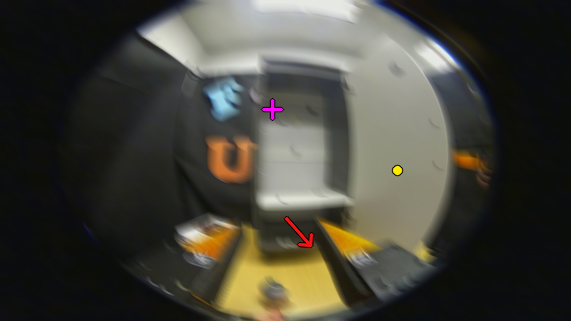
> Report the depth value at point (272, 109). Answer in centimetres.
Around 66.3 centimeters
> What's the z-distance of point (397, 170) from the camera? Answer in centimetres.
Around 27.7 centimeters
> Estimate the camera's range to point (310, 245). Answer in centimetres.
Around 44.2 centimeters
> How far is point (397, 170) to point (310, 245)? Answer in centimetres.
Around 41.1 centimeters
